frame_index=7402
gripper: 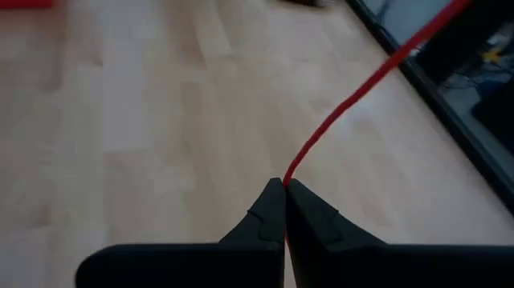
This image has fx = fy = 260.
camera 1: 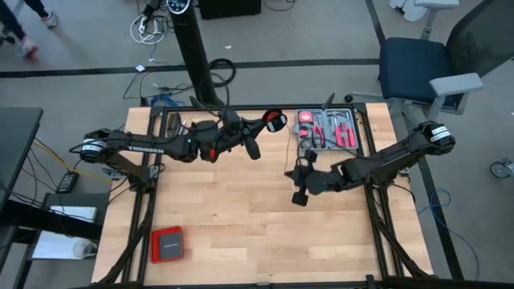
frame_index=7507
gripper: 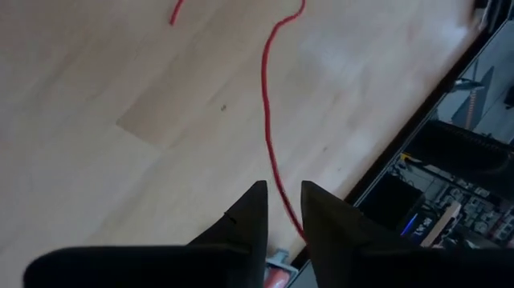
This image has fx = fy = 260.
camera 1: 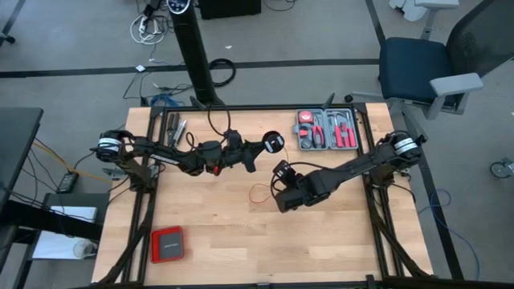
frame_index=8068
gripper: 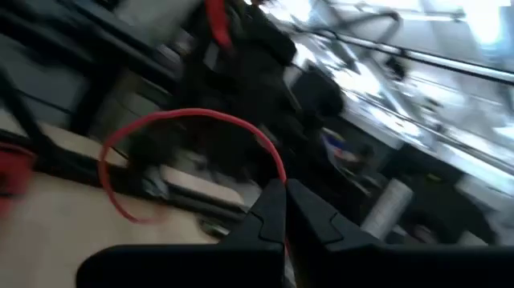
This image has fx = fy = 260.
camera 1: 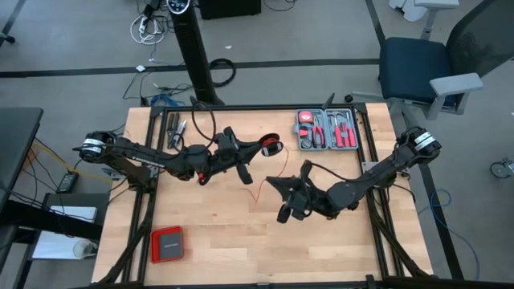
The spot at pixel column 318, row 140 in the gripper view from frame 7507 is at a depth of 328 mm.
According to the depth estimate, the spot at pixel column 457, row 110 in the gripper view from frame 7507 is 3157 mm from the camera.
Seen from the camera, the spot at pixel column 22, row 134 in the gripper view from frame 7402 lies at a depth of 259 mm.
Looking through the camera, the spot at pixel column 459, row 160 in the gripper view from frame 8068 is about 4481 mm away.
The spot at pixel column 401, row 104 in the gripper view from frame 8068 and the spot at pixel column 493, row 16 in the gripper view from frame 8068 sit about 2648 mm from each other.
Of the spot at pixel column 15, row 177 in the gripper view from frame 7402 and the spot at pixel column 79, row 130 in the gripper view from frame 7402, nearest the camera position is the spot at pixel column 15, row 177 in the gripper view from frame 7402.
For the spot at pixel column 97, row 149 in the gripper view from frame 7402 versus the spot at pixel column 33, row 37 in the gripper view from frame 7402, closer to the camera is the spot at pixel column 97, row 149 in the gripper view from frame 7402.
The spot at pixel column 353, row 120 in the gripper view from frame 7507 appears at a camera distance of 356 mm.
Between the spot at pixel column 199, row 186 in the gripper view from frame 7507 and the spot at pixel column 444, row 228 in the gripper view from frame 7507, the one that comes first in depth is the spot at pixel column 199, row 186 in the gripper view from frame 7507.
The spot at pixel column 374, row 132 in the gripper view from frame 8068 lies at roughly 5403 mm from the camera.
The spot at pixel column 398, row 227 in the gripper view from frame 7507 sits 1817 mm from the camera.
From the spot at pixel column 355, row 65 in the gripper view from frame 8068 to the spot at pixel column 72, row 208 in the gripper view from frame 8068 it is 5493 mm.
